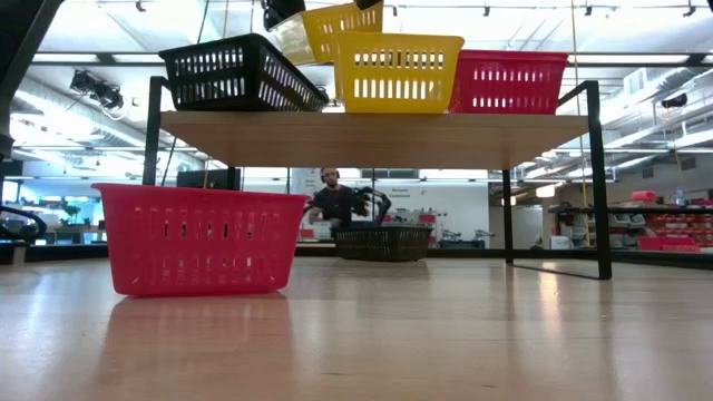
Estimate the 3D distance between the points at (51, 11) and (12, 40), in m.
0.066
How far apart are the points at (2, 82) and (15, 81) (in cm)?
2.2
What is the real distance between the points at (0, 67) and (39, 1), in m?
0.088
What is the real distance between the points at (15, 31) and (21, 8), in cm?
2.9
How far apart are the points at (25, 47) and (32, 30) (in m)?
0.021
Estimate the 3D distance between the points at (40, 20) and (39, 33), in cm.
1.6
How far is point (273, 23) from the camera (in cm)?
61.2
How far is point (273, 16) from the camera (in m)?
0.615
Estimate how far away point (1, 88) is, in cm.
40.0
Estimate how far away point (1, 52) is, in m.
0.393
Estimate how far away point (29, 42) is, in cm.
41.8
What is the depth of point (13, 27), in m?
0.399
